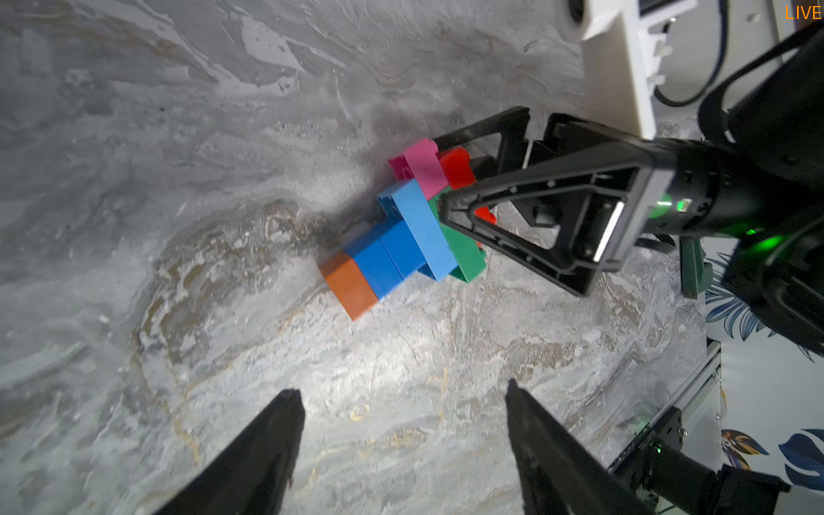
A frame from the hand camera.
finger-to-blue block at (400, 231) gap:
4 inches
